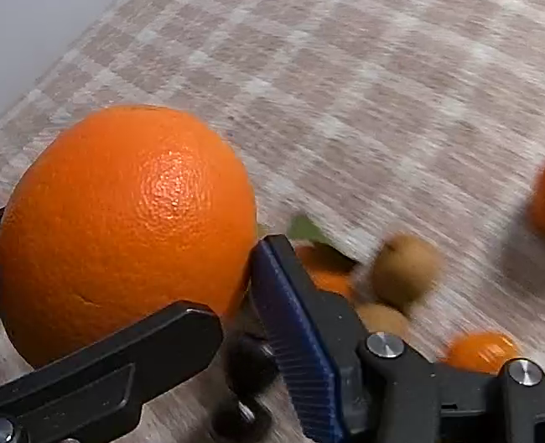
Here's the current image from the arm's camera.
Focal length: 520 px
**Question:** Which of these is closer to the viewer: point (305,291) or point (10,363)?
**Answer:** point (305,291)

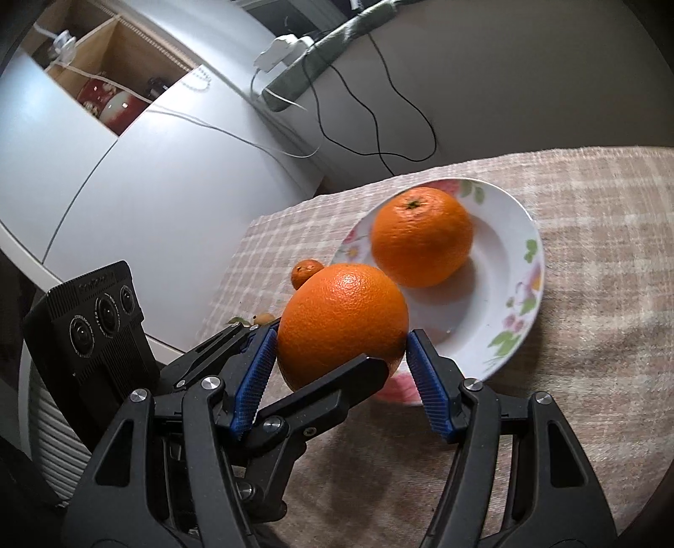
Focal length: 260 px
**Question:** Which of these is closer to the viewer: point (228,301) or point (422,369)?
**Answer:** point (422,369)

